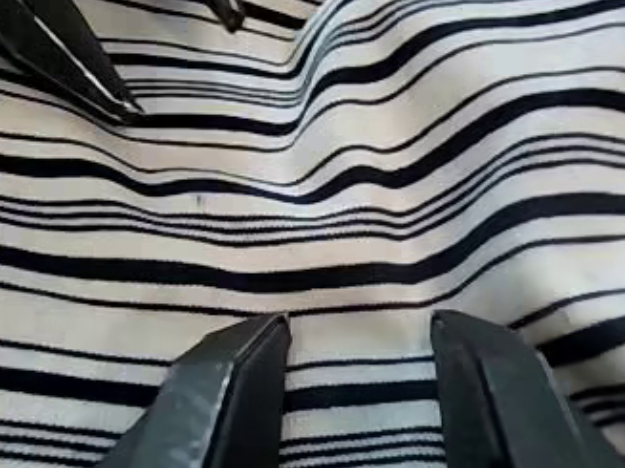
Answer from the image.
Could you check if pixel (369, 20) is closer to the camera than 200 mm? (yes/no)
yes
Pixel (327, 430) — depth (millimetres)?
Estimated at 93 mm.
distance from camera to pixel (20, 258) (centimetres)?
Close to 11.1 cm.
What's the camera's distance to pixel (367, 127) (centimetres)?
13.1 cm.
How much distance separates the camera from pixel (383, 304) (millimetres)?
About 107 mm from the camera.
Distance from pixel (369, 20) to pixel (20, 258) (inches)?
I'd say 3.7 in.
